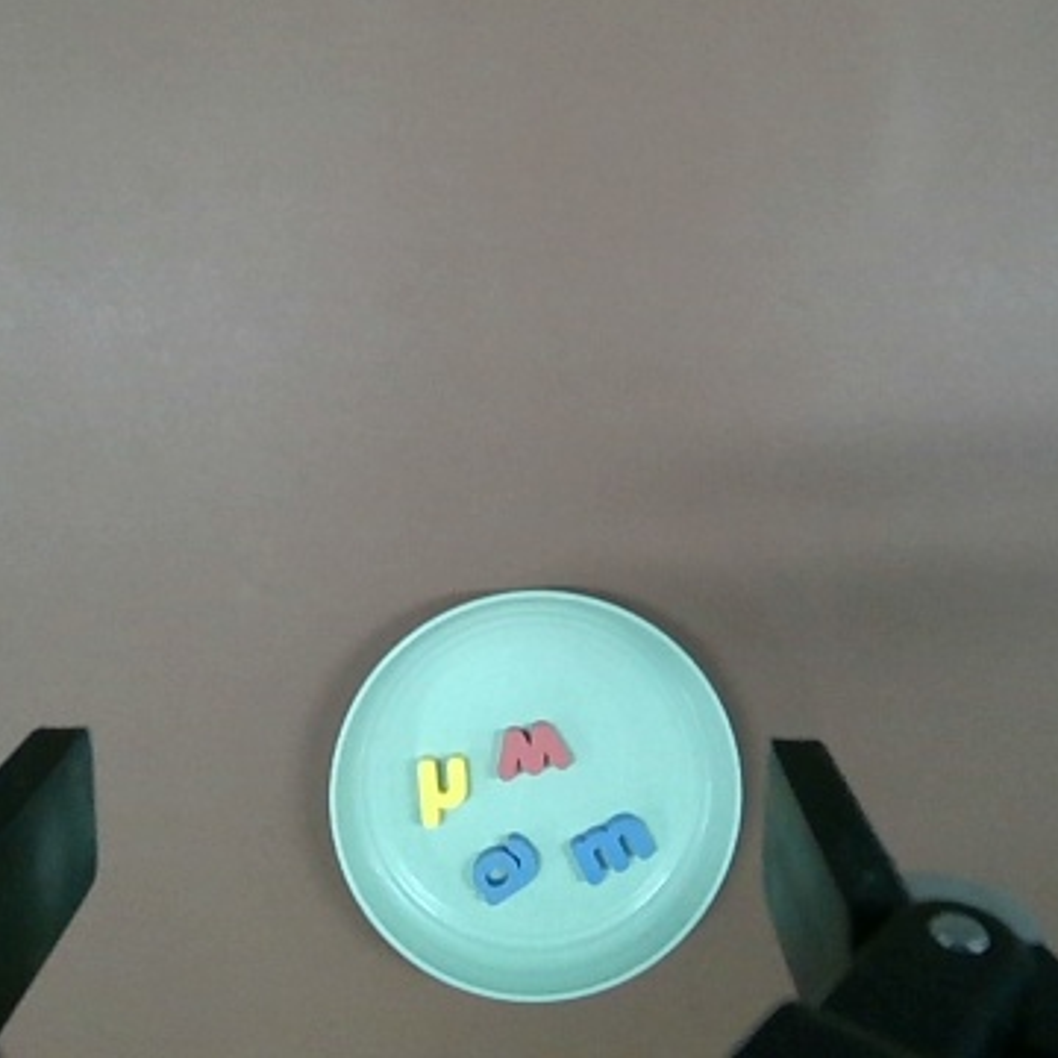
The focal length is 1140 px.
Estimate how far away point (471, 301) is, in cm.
57.7
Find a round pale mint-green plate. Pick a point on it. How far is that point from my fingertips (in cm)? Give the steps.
Where the fingertips would meet: pixel (431, 795), depth ≈ 16.4 cm
Round pale mint-green plate: pixel (574, 662), depth ≈ 57.1 cm
Forward = object depth - fingertip depth = 57.1 - 16.4 = 40.7 cm
Right of the fingertips ≈ 4.6 cm
Down from the fingertips ≈ 8.7 cm
Total distance = sqrt(forward^2 + right^2 + down^2) = sqrt(40.7^2 + 4.6^2 + 8.7^2) = 41.9 cm
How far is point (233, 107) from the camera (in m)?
0.573
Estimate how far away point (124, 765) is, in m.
0.566
